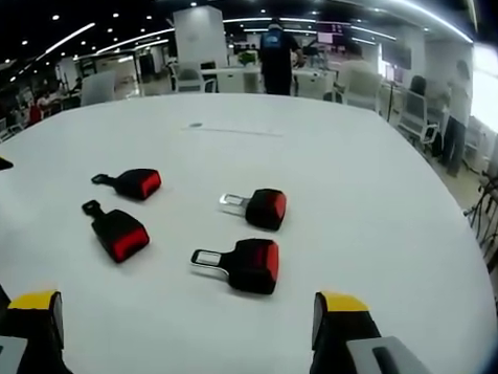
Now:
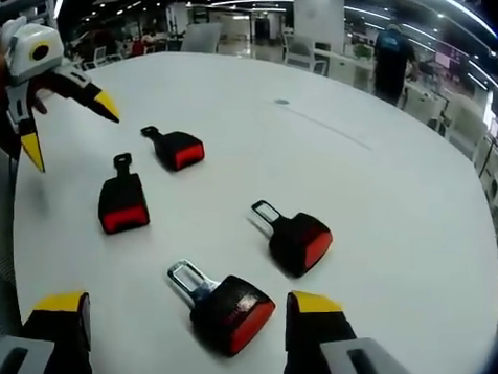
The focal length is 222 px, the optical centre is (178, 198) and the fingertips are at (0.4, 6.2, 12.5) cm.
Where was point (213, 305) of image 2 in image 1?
[241, 257]
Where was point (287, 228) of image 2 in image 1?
[254, 201]
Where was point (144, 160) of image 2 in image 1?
[111, 201]
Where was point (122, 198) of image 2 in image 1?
[120, 229]
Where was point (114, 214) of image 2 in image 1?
[121, 241]
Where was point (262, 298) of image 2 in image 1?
[267, 240]
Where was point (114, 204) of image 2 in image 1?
[117, 235]
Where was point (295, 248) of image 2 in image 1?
[265, 212]
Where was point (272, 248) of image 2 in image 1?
[248, 220]
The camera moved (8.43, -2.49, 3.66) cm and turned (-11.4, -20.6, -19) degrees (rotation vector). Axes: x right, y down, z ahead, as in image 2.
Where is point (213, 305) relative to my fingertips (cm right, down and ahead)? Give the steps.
Match in image 1: (241, 257)
Lens distortion: significant, but it mostly cancels in the depth
With the camera's turn undone = (241, 257) rotated by (11.4, 20.6, 19) degrees = (315, 251)
Parallax in x = 315 - 213 = 102 px
Pixels from centre = 315 - 178 = 137 px
Depth = (focal length · move right - pixels from centre · move ahead) / parallax = (222 · 8.43 - 137 · 3.66) / 102 = (1871.46 - 501.42) / 102 = 1370.04 / 102 = 13.4 cm
Right of the camera ≈ 2.3 cm
Down from the camera ≈ 7.1 cm
From the fingertips = (right, down, depth) - fingertips = (2.3, 7.1, 13.4) - (0.4, 6.2, 12.5) = (1.9, 0.9, 0.9) cm
Would the fingertips close on that exact spot? maybe
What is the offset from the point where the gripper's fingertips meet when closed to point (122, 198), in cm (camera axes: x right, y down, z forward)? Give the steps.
Match in image 1: (120, 229)
Lens distortion: small
With the camera's turn undone = (120, 229) rotated by (11.4, 20.6, 19) degrees = (201, 178)
Parallax in x = 201 - 122 = 79 px
Pixels from centre = 201 - 178 = 23 px
Depth = (focal length · move right - pixels from centre · move ahead) / parallax = (222 · 8.43 - 23 · 3.66) / 79 = (1871.46 - 84.18) / 79 = 1787.28 / 79 = 22.6 cm
Right of the camera ≈ -5.9 cm
Down from the camera ≈ 0.0 cm
From the fingertips = (right, down, depth) - fingertips = (-5.9, 0.0, 22.6) - (0.4, 6.2, 12.5) = (-6.3, -6.2, 10.1) cm
Would the fingertips close on that exact spot? no
